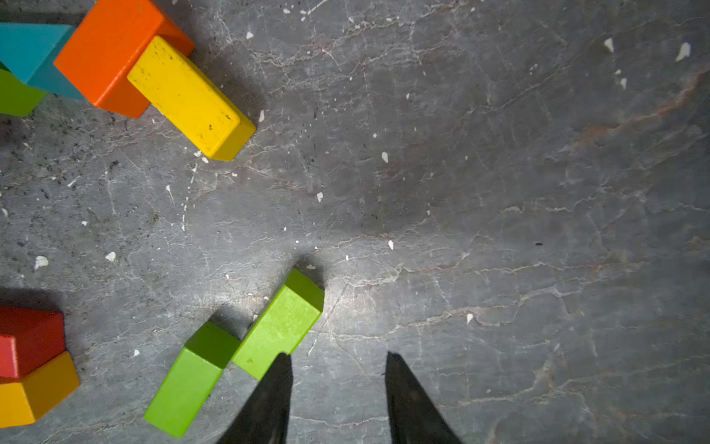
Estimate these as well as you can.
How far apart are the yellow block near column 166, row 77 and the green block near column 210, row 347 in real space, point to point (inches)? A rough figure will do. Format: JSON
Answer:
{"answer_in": 6}
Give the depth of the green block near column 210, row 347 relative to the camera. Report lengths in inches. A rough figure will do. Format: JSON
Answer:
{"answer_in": 7}
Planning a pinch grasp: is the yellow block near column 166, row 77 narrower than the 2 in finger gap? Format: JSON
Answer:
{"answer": true}
